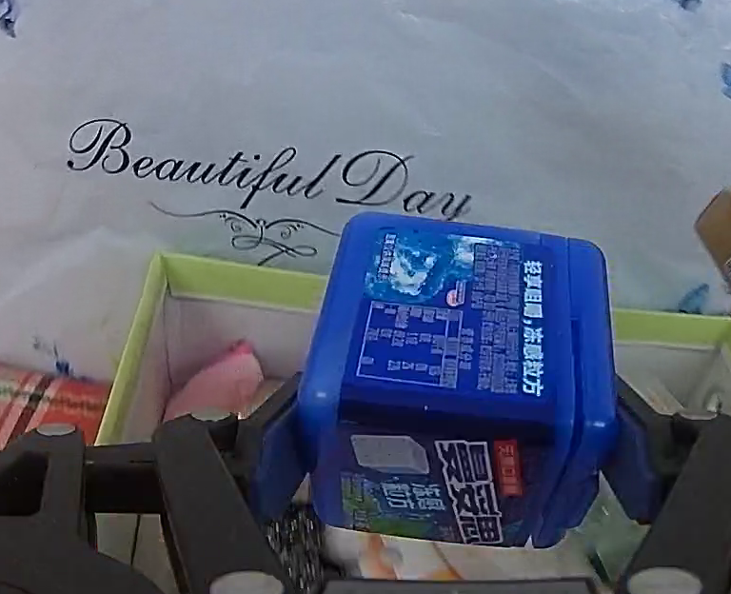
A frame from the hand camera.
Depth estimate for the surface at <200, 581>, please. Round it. About 3 in.
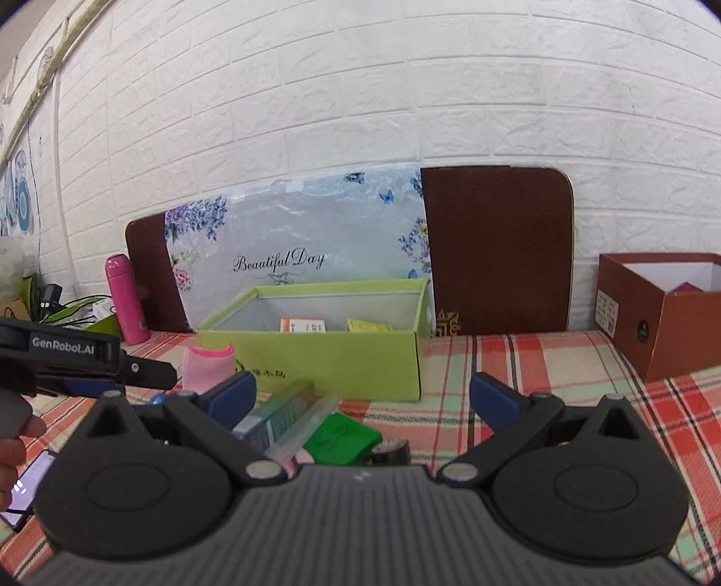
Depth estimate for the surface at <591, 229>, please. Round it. About 16 in.
